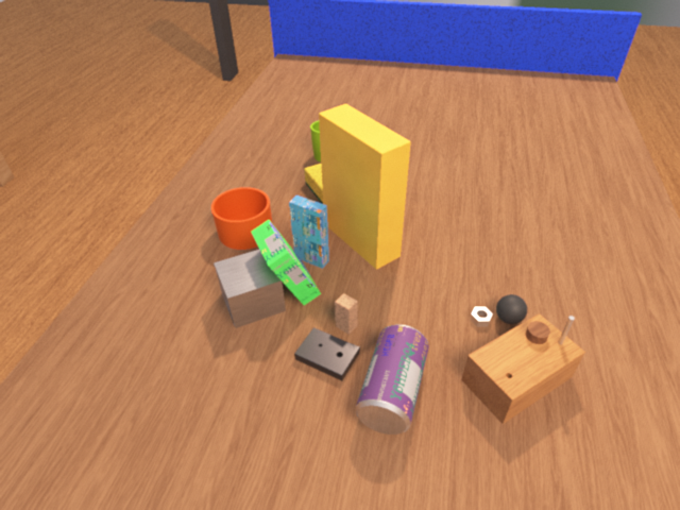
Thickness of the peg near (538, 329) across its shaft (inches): 1
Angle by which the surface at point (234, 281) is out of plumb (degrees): 90
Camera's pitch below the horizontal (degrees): 42
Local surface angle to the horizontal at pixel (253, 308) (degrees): 90
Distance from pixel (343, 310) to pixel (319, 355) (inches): 3
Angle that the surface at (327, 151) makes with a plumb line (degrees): 0
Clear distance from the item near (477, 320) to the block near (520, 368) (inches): 2
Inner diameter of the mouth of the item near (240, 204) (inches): 4
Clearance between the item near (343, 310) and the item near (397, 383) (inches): 2
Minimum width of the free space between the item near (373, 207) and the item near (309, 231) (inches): 2
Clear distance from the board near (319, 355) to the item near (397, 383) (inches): 1
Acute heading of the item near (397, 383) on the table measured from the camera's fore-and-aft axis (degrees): 19
